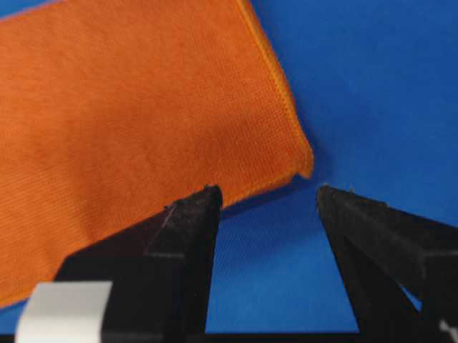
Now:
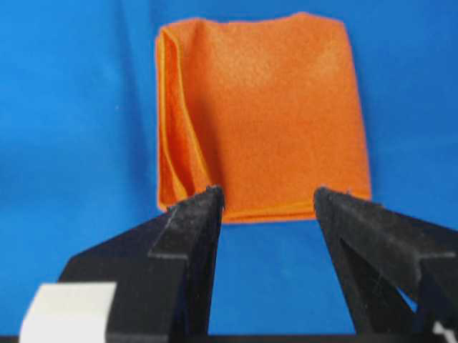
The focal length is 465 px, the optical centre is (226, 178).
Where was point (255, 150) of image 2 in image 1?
out of view
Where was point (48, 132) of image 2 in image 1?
out of view
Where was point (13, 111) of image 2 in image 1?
out of view
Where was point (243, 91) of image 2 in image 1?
out of view
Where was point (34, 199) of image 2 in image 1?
out of view
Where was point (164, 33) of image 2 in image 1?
out of view
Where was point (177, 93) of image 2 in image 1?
out of view
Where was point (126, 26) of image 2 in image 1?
out of view
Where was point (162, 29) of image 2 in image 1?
out of view
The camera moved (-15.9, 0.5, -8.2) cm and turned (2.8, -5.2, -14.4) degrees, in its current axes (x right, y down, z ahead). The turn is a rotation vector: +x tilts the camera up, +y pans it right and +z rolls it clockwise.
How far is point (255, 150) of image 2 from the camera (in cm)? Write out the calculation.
In image 1: out of view, so can't triangulate
Depth ≈ 33.0 cm
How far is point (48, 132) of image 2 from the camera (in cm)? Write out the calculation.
In image 1: out of view, so can't triangulate
Depth ≈ 34.8 cm
